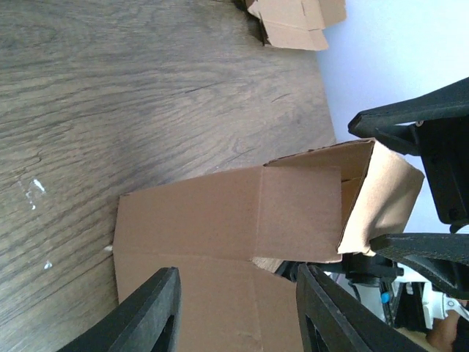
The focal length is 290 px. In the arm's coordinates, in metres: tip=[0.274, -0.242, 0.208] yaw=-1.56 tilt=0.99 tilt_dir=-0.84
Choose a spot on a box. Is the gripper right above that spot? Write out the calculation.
Box: at (313, 205)
Going straight down, the gripper lands at: (48, 247)
Offset right in the picture ≈ 0.045 m
Offset up in the picture ≈ 0.027 m
Picture right, in the arm's axes = (cos(yaw), sin(yaw)) = (cos(-1.56), sin(-1.56)) = (0.011, -1.000)
Picture up, in the arm's axes = (-sin(yaw), cos(yaw)) = (1.000, 0.011)
Move = offset right × picture right + offset up × picture up = 0.045 × (0.011, -1.000) + 0.027 × (1.000, 0.011) = (0.027, -0.045) m
Goal = tip + move = (0.274, -0.242) + (0.027, -0.045) = (0.301, -0.287) m
Length of the move = √(0.027² + (-0.045)²) = 0.052 m
Lined up (within 0.02 m)? 0.052 ≥ 0.02, so no
